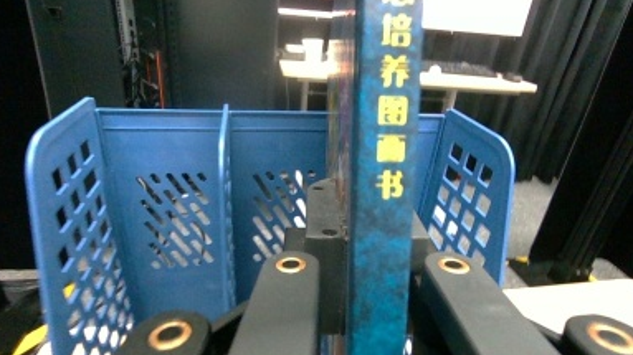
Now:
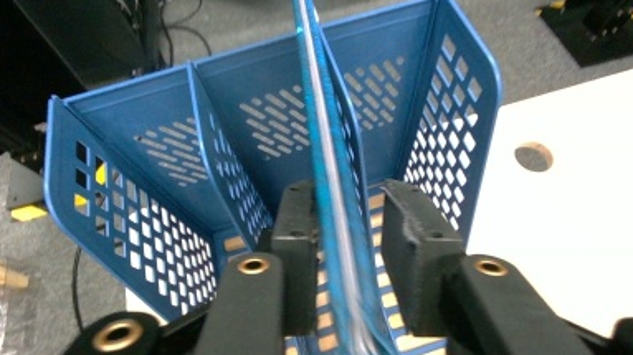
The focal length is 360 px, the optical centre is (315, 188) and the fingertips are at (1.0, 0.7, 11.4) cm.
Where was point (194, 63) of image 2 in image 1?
[230, 111]
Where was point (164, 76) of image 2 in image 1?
[199, 115]
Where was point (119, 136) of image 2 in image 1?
[123, 170]
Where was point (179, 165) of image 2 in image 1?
[164, 235]
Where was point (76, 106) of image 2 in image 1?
[103, 118]
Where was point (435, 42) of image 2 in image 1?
[442, 154]
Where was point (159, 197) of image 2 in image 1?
[128, 281]
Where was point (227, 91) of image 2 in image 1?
[247, 153]
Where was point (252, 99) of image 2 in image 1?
[266, 171]
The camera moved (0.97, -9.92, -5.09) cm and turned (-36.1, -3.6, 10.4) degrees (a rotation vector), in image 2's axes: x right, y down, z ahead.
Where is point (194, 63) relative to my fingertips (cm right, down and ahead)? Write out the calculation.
Match in image 1: (230, 111)
Lens distortion: small
Without the rotation = (230, 111) rotated by (36.1, 3.6, -10.4) degrees = (179, -180)
Disparity in y = -180 − 63 = -243 px
Pixels from centre = -180 − 188 = -368 px
Depth = (focal length × move down − pixels from centre × move ahead) / disparity = (360 × (-9.92) − (-368) × (-5.09)) / (-243) = (-3571.2 − 1873.12) / (-243) = -5444.32 / (-243) = 22.4 cm
Right of the camera = (x − centre x) × depth / focal length = (194 − 315) × 22.4 / 360 = -7.5 cm
Down from the camera = (y − centre y) × depth / focal length = (63 − 188) × 22.4 / 360 = -7.8 cm
Offset = (right, down, depth) − fingertips = (-7.5, -7.8, 22.4) − (1.0, 0.7, 11.4) = (-8.5, -8.5, 11.0) cm
Is that point where the fingertips would close? no
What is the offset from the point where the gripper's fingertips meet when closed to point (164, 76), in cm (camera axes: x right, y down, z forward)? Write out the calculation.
Match in image 1: (199, 115)
Lens distortion: small
Without the rotation = (199, 115) rotated by (36.1, 3.6, -10.4) degrees = (141, -161)
Disparity in y = -161 − 76 = -237 px
Pixels from centre = -161 − 188 = -349 px
Depth = (focal length × move down − pixels from centre × move ahead) / disparity = (360 × (-9.92) − (-349) × (-5.09)) / (-237) = (-3571.2 − 1776.41) / (-237) = -5347.61 / (-237) = 22.6 cm
Right of the camera = (x − centre x) × depth / focal length = (164 − 315) × 22.6 / 360 = -9.5 cm
Down from the camera = (y − centre y) × depth / focal length = (76 − 188) × 22.6 / 360 = -7.0 cm
Offset = (right, down, depth) − fingertips = (-9.5, -7.0, 22.6) − (1.0, 0.7, 11.4) = (-10.5, -7.7, 11.2) cm
Is that point where the fingertips would close? no
